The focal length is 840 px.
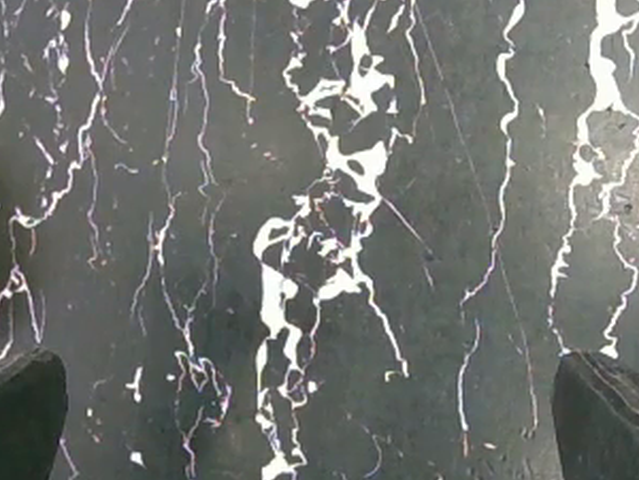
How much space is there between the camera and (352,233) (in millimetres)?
352

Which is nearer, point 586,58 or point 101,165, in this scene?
point 586,58

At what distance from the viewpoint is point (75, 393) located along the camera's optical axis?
41.0 cm

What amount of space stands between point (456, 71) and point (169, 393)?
0.631ft

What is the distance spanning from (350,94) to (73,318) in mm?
176

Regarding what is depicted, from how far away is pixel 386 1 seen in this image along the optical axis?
1.153 ft

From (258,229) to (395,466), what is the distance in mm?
117

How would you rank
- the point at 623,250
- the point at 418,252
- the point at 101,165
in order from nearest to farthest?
the point at 623,250 < the point at 418,252 < the point at 101,165

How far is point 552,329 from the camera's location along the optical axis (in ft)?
1.03

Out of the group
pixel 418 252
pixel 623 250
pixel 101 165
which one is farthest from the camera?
pixel 101 165

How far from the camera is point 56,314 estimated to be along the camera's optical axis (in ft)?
1.37

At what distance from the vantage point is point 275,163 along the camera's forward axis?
37.0 centimetres

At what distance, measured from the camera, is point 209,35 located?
1.273 feet

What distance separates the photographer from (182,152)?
15.39 inches

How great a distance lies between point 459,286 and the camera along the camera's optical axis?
33.1 centimetres

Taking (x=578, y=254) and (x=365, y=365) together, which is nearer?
(x=578, y=254)

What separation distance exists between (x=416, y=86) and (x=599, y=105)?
7.4 centimetres

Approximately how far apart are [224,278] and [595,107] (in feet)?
0.57

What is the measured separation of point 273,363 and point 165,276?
2.71 inches

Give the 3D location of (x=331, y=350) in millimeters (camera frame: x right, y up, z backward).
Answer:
(5, -47, -353)

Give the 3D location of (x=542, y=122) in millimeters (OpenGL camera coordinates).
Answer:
(86, 45, -321)

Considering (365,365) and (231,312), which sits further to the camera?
(231,312)

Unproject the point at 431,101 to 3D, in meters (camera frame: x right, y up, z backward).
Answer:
(0.045, 0.056, -0.341)
